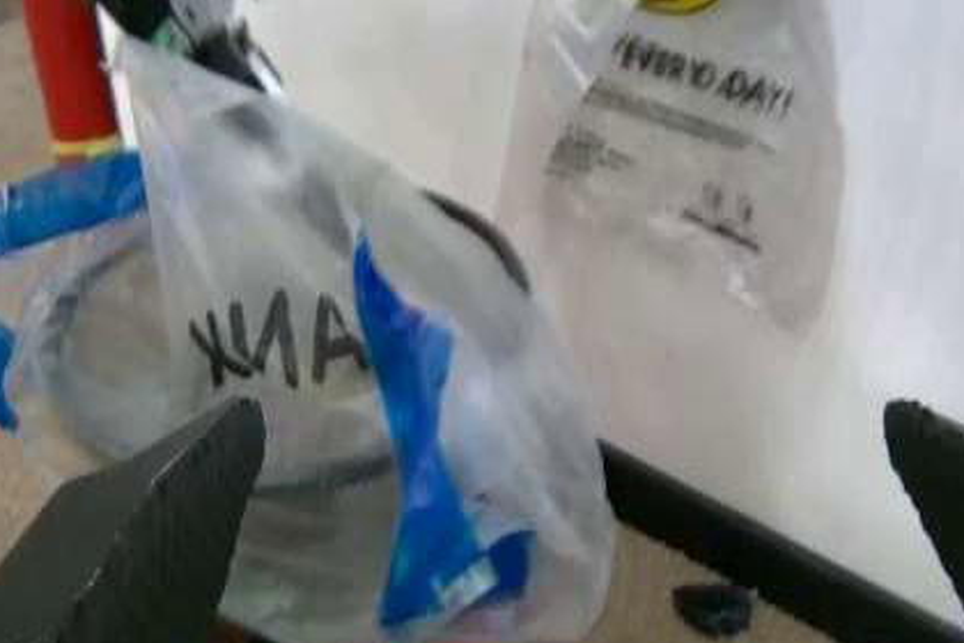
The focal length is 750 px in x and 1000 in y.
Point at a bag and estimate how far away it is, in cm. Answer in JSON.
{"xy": [258, 262], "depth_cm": 28.0}
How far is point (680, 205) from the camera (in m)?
0.550
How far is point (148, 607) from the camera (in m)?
0.085
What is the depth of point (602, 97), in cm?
55.9
